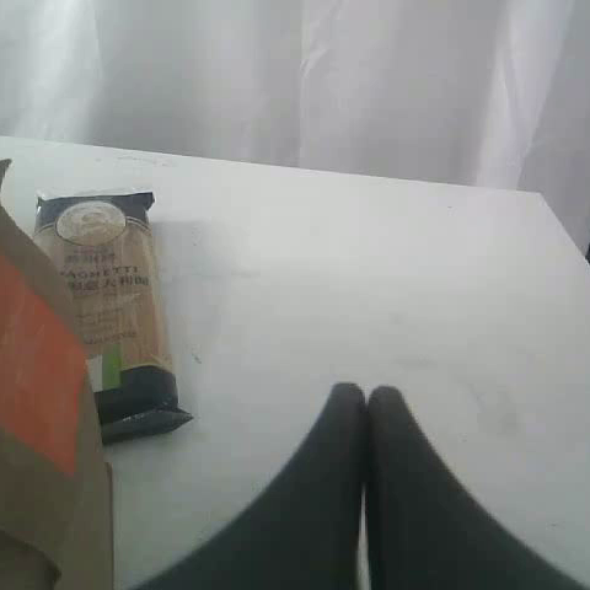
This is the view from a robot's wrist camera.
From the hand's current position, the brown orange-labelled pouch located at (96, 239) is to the left.
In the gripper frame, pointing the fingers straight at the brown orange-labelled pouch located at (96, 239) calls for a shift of 0.204 meters to the left and 0.070 meters down.
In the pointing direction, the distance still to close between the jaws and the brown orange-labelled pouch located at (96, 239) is 0.349 meters.
